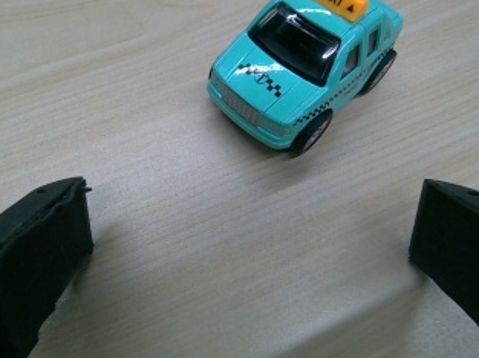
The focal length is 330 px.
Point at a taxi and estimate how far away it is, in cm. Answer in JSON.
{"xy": [302, 63], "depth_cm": 10.4}
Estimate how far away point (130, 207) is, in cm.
10.8
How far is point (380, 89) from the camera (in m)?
0.128
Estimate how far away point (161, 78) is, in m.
0.130
